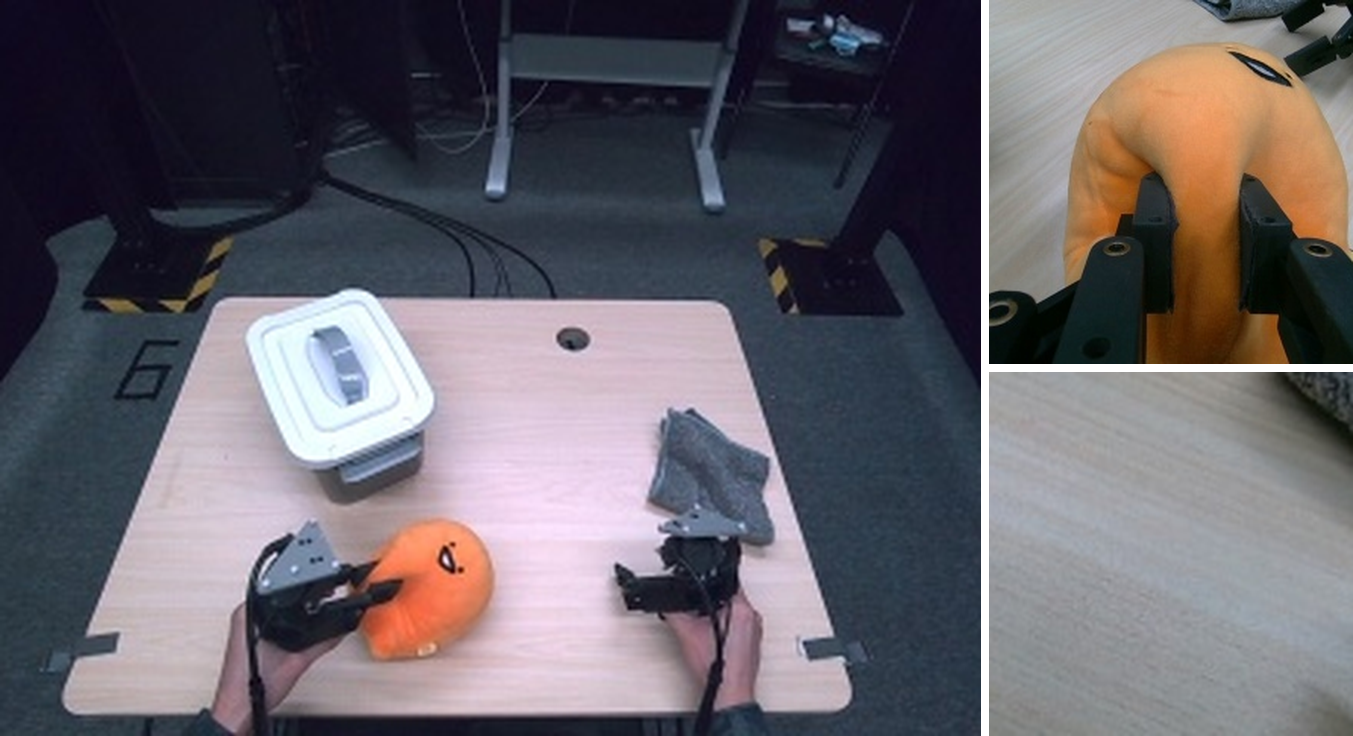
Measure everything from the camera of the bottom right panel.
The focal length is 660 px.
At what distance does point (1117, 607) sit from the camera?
4.24 inches

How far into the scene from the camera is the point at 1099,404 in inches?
5.04

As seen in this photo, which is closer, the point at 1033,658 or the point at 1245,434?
the point at 1033,658

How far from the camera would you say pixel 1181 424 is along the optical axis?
0.129 metres

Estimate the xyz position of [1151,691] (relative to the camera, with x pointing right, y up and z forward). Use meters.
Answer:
(-0.003, -0.021, 0.102)

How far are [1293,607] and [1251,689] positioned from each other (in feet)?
0.055

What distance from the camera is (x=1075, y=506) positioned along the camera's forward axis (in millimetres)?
115

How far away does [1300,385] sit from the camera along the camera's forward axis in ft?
0.434

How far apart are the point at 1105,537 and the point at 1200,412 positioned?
0.034 m

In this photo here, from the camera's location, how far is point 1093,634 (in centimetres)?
10.4

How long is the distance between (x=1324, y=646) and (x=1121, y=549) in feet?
0.117

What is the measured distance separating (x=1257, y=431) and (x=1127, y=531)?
0.034 m

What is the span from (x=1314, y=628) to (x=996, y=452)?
0.062m

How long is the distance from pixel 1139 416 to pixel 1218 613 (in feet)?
0.138

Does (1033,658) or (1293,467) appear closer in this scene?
(1033,658)

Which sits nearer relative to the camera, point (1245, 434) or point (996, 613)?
point (996, 613)

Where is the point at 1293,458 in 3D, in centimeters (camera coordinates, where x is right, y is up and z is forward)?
(2.1, 1.7, 13.1)

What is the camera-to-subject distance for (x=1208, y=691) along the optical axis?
0.104 m

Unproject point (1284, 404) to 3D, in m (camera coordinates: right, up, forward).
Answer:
(0.020, 0.029, 0.137)

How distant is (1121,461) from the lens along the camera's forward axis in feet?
0.401

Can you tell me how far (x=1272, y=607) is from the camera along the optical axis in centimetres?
11.4
